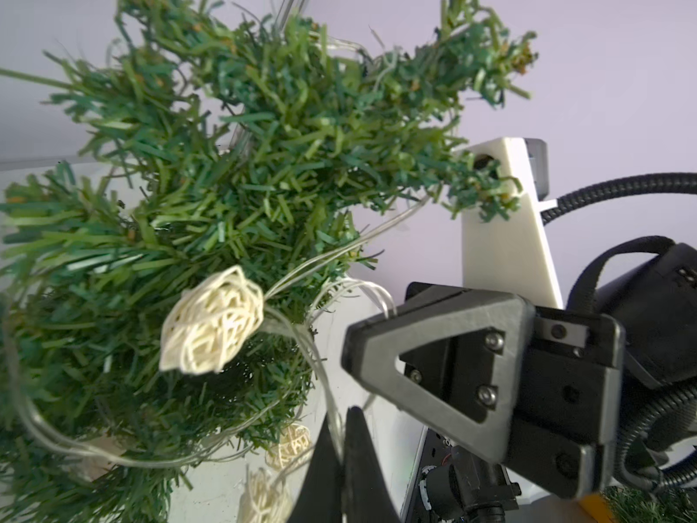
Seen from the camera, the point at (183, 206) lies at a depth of 10 cm.
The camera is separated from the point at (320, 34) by 9 cm.
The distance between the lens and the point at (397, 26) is 53 cm.
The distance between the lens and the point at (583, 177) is 50 cm.
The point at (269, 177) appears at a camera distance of 10 cm.
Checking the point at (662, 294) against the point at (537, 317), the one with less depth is the point at (537, 317).
